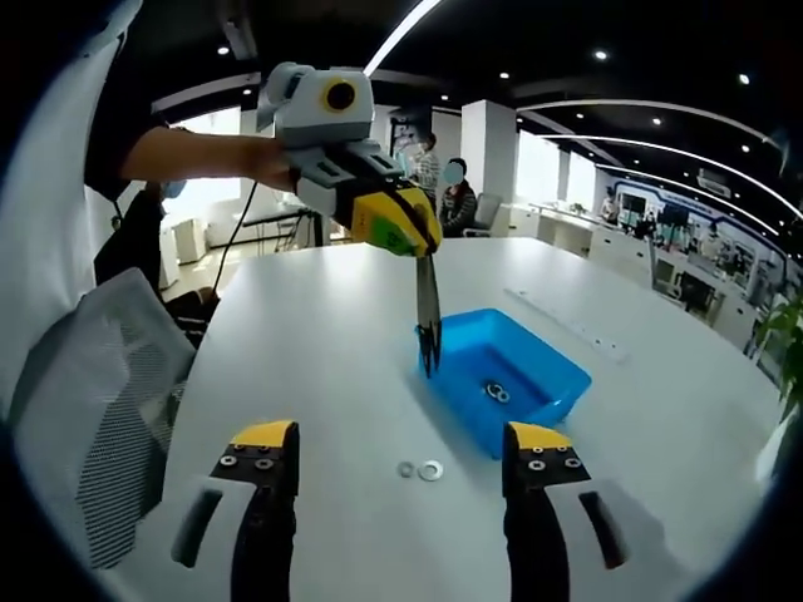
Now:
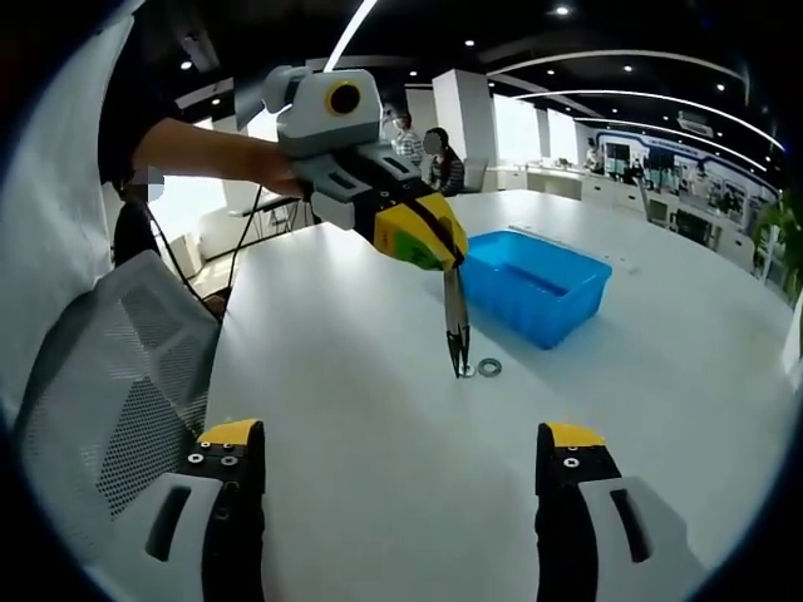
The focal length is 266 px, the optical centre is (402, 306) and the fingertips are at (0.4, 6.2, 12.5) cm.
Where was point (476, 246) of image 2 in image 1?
[456, 325]
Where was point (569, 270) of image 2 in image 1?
[547, 370]
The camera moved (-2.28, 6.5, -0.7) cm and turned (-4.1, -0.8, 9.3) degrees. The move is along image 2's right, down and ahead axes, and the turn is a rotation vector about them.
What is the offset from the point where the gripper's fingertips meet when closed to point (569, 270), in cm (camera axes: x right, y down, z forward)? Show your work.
Same point in image 1: (547, 370)
Lens distortion: too large to triangulate
Estimated depth ≈ 26.5 cm
Right of the camera ≈ 19.5 cm
Down from the camera ≈ -4.3 cm
From the fingertips = (right, down, depth) - fingertips = (19.5, -4.3, 26.5) - (0.4, 6.2, 12.5) = (19.1, -10.5, 14.0) cm
Between the fingers? no
